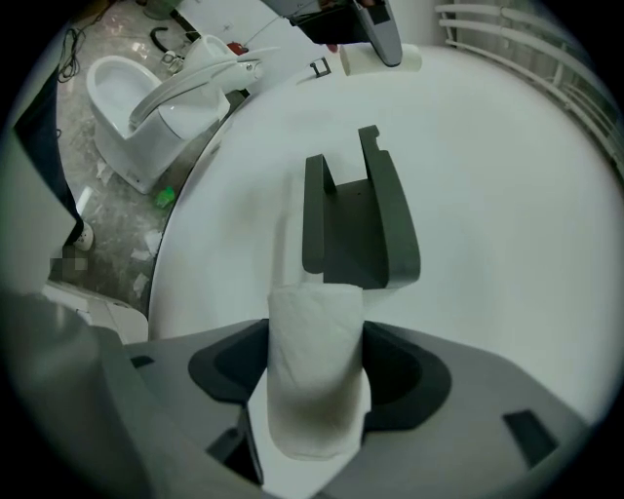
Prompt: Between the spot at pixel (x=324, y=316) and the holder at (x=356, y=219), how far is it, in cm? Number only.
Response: 14.6

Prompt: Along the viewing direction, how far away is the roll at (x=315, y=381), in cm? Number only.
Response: 6.5

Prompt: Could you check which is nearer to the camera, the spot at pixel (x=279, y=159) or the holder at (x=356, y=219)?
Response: holder at (x=356, y=219)

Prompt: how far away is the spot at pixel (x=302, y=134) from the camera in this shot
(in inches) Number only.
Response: 13.3

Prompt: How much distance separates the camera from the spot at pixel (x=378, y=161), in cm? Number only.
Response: 10.9

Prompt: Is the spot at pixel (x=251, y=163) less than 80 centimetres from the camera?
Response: Yes.

